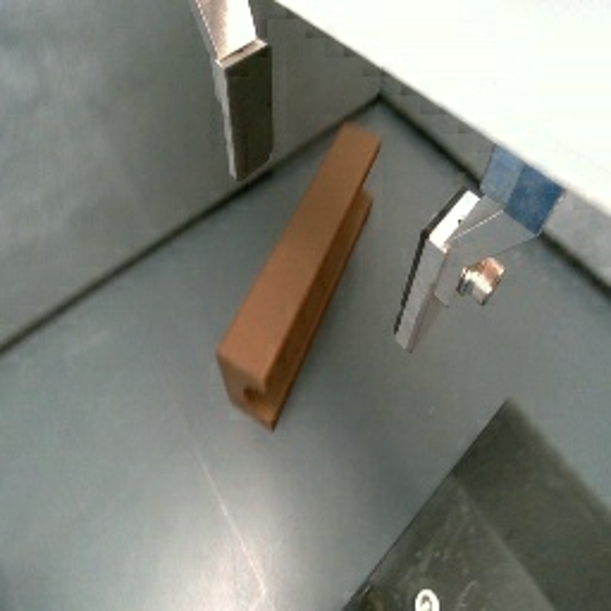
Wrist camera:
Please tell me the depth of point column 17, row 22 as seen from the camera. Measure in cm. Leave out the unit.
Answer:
21.8
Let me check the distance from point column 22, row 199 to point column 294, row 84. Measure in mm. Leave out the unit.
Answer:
198
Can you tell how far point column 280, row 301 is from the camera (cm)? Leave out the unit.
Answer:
19.0
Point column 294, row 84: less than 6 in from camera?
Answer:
no
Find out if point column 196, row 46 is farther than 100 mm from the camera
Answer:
yes
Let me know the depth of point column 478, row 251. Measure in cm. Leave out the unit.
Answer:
10.1
